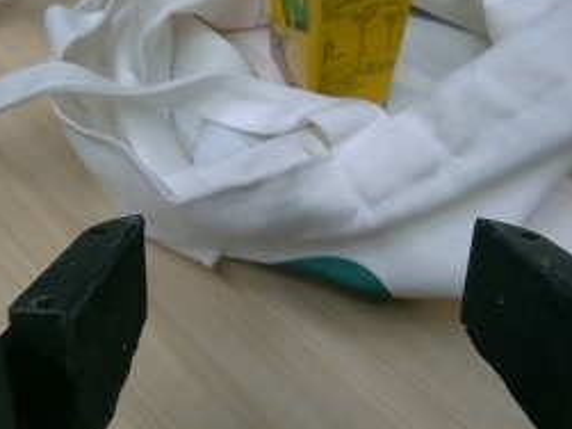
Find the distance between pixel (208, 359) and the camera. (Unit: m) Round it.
Looks like 0.17 m.
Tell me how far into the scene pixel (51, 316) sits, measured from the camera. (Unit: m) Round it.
0.06 m, roughly.
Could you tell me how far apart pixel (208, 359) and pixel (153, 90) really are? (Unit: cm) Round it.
Just about 10 cm.
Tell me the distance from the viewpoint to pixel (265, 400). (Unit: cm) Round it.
Somewhere near 17 cm.
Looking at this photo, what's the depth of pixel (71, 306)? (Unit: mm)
66 mm from the camera.
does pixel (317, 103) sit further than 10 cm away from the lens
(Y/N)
Y
